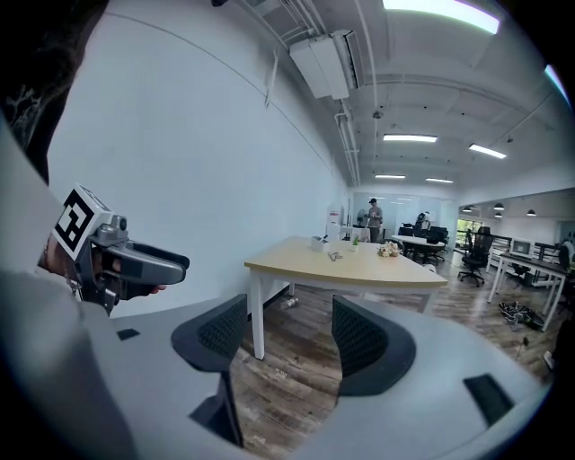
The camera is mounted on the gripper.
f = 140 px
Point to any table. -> (359, 269)
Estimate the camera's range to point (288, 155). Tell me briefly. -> The depth of point (288, 155) is 150 cm.
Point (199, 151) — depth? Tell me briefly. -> The distance between the lens and point (199, 151) is 65 cm.
